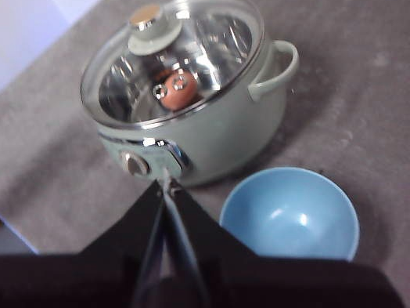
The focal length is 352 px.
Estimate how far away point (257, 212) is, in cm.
36.7
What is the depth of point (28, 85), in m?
0.832
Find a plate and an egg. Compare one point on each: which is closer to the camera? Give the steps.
Plate: at (290, 215), depth ≈ 36.2 cm
Egg: at (177, 91), depth ≈ 46.4 cm
Comparison: 36.2 < 46.4
Closer to the camera: plate
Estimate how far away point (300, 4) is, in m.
0.608
